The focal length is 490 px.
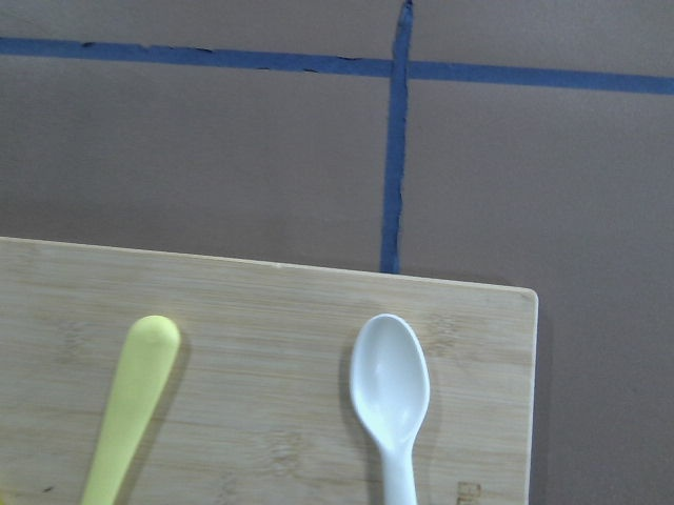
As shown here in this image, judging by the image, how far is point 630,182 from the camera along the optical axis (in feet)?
0.81

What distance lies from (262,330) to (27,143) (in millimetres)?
157

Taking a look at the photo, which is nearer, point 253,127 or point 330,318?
point 330,318

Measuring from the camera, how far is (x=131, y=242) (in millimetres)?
242

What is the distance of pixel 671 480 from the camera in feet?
0.75

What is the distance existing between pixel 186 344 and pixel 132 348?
23mm

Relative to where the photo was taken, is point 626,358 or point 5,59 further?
point 5,59

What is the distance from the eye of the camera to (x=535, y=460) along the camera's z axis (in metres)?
0.23

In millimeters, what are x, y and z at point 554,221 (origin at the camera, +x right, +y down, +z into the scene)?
(108, -17, 244)

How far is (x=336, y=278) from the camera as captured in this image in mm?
225

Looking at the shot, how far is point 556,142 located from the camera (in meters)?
0.25

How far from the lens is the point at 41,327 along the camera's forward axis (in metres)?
0.22

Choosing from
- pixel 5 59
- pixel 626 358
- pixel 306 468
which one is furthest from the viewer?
pixel 5 59

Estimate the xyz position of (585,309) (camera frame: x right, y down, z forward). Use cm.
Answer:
(12.0, 2.7, 23.8)

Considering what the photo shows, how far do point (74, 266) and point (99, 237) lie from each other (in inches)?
0.91

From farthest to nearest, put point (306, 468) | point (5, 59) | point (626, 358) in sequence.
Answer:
point (5, 59) → point (626, 358) → point (306, 468)

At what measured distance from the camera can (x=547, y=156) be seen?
0.25 metres

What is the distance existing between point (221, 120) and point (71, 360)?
0.14 meters

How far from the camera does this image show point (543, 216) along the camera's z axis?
0.24 metres

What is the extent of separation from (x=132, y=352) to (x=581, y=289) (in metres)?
0.21

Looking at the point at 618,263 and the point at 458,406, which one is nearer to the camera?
the point at 458,406

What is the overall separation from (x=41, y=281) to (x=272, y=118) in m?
0.13

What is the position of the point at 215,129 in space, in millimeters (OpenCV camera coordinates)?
(-62, -64, 251)
